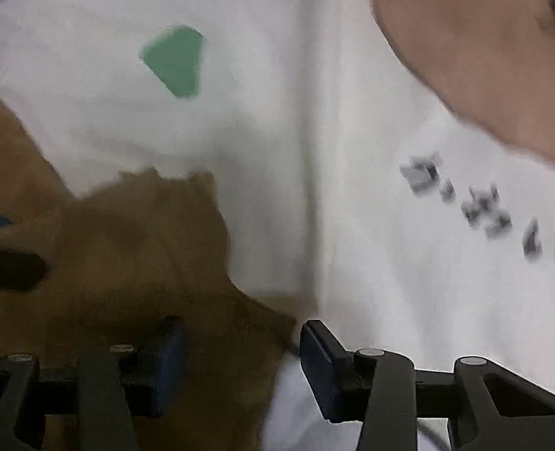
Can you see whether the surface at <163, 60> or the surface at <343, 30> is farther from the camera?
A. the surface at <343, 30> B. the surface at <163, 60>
B.

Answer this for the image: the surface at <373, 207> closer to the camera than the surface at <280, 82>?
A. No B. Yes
B.

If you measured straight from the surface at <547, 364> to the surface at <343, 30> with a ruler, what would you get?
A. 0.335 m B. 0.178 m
B.

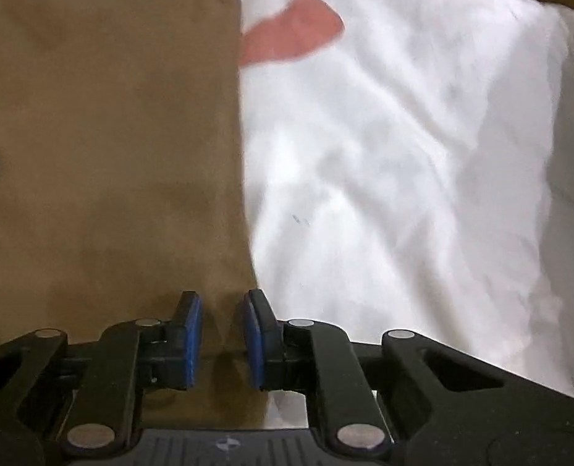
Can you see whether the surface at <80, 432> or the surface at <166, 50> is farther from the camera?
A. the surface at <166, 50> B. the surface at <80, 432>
A.

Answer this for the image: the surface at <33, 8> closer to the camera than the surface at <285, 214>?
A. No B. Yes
A.

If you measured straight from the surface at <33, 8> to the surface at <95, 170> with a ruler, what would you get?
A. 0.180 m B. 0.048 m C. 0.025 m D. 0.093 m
A.

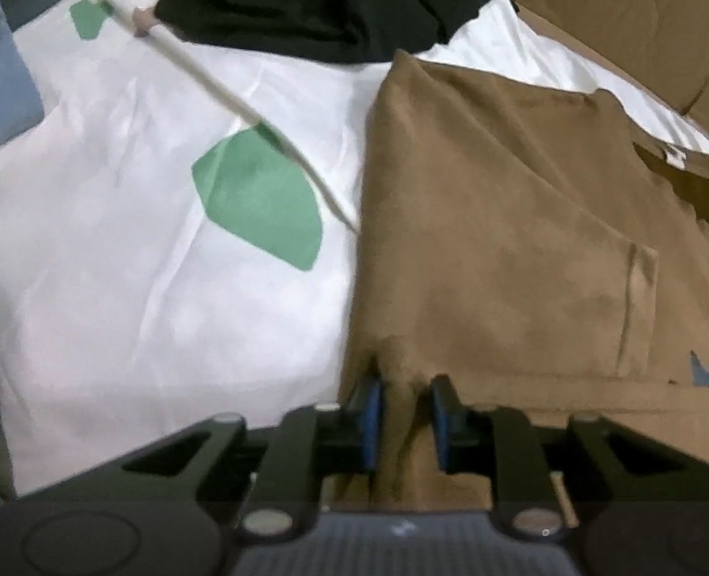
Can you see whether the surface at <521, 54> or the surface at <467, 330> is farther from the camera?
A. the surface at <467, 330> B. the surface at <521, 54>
B.

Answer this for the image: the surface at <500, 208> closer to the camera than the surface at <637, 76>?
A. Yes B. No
A.

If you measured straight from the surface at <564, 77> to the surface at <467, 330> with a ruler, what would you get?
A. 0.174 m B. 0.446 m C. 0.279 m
C.

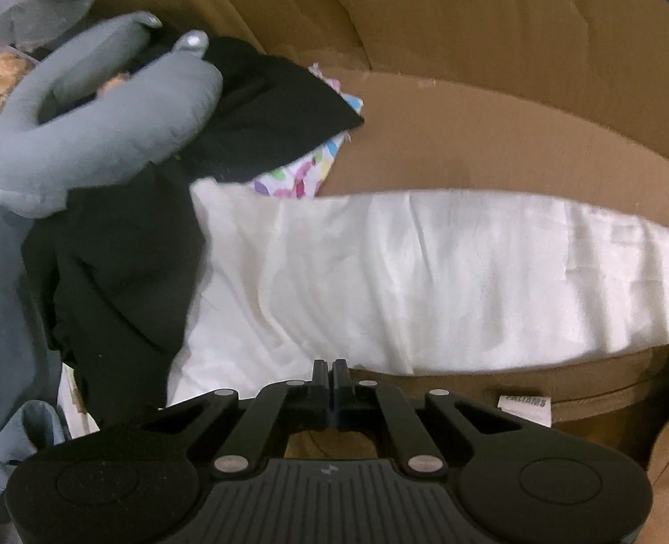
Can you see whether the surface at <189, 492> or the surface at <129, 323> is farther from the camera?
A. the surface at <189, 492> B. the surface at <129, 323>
B.

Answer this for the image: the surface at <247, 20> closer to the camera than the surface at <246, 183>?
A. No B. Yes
A.

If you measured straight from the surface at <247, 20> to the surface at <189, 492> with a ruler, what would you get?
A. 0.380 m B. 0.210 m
A.

